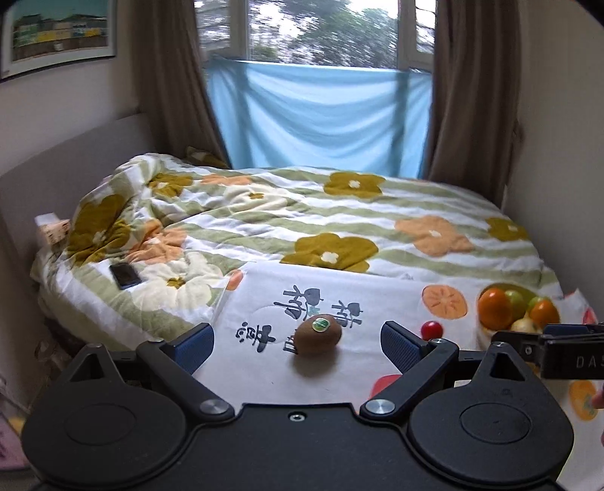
The true width of the brown kiwi near (318, 335) is 6.3 centimeters.
The nearer to the camera, of the brown kiwi near (318, 335) and the phone near (125, 275), is the brown kiwi.
The white printed cloth near (370, 298) sits 43.0 centimeters from the camera.
